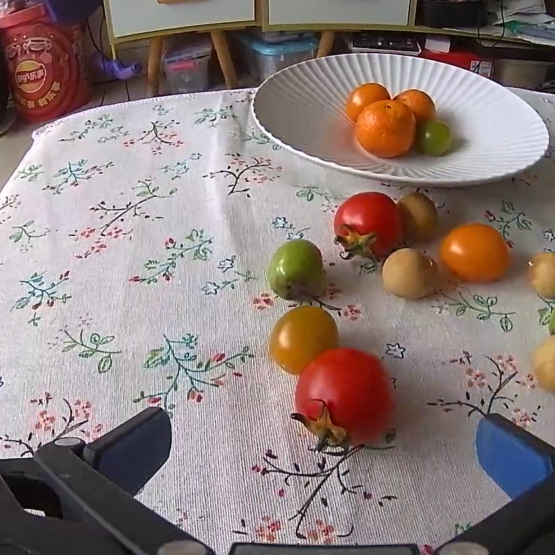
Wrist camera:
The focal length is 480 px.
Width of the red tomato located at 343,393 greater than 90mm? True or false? false
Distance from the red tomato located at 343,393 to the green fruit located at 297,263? 0.080m
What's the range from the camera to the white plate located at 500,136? 0.318m
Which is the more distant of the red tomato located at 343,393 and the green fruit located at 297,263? the green fruit
